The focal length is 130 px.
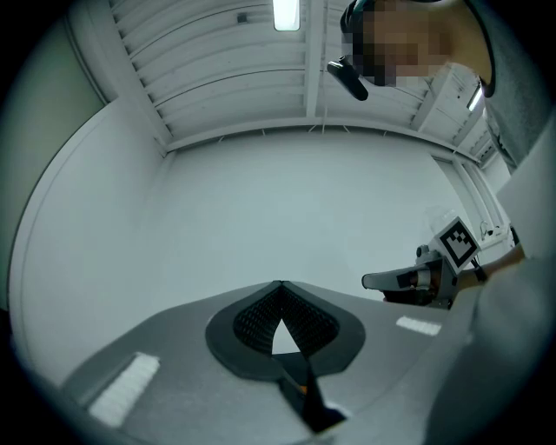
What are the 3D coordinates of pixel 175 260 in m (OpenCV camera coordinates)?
(-0.786, 0.298, 0.819)

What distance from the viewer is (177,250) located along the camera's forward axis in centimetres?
85.2

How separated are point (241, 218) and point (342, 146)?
52.62 inches

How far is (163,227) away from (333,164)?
5.469 feet

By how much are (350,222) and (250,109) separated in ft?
5.194

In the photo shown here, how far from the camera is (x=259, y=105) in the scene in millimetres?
1187

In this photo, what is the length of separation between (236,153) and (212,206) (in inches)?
26.34

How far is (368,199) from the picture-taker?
988mm

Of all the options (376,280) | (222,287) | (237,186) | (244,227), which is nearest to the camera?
(376,280)

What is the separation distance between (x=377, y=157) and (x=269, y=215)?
4.575 feet

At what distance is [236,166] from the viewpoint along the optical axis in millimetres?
1195

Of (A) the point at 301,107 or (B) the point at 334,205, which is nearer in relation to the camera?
(B) the point at 334,205

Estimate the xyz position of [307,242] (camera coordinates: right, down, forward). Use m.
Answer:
(0.190, 0.142, 0.866)

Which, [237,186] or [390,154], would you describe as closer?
[237,186]

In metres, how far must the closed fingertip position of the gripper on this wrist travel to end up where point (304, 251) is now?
0.760

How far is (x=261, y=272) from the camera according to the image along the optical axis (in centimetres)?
79.5

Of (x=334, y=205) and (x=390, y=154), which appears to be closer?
(x=334, y=205)

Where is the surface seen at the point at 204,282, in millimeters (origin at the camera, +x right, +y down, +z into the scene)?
(-499, 410, 765)

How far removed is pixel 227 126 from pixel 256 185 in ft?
2.842

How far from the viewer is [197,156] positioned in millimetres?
1324

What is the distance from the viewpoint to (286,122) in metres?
1.255

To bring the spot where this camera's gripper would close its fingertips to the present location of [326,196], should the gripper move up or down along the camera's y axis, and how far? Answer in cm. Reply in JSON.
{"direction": "up", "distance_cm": 24.9}

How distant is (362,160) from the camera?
1.185 meters

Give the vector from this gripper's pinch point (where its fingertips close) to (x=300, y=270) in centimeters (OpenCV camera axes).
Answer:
(12.5, 25.9, 67.7)

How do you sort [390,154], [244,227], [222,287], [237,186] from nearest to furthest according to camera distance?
[222,287] < [244,227] < [237,186] < [390,154]

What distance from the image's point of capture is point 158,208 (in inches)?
40.33

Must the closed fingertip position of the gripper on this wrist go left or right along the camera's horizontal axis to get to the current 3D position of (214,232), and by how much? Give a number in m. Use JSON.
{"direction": "left", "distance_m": 0.492}
